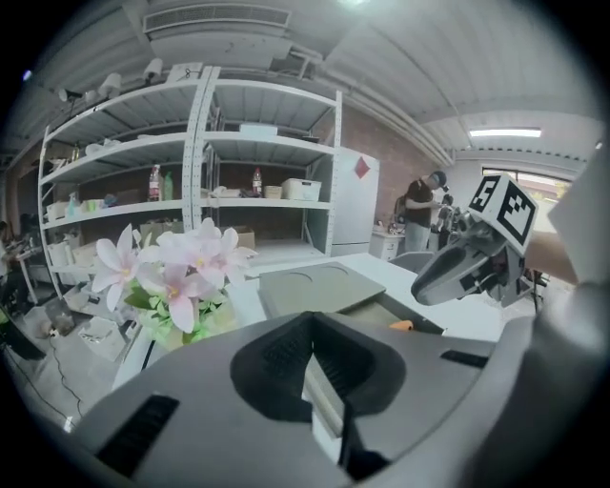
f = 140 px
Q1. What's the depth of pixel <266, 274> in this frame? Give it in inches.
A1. Approximately 12.8 inches

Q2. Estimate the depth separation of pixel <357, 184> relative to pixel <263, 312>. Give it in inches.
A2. Approximately 36.2 inches

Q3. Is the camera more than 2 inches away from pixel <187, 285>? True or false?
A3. True

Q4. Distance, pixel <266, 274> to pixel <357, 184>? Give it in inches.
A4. Approximately 46.8 inches

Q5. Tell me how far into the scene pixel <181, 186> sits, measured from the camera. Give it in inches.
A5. Approximately 42.3 inches

